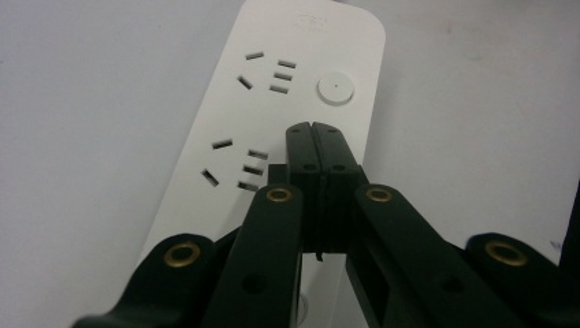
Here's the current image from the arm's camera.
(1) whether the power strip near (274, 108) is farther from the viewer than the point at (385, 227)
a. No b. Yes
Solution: b.
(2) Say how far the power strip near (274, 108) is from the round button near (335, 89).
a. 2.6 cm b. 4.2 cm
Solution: a.
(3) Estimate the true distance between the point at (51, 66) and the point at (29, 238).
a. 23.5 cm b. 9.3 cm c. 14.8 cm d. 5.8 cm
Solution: b.
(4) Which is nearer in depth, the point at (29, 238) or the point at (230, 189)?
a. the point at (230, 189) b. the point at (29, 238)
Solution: a.
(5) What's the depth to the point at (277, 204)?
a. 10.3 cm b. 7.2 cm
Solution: b.
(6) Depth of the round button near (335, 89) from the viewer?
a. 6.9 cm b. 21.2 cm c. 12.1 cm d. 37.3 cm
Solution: c.
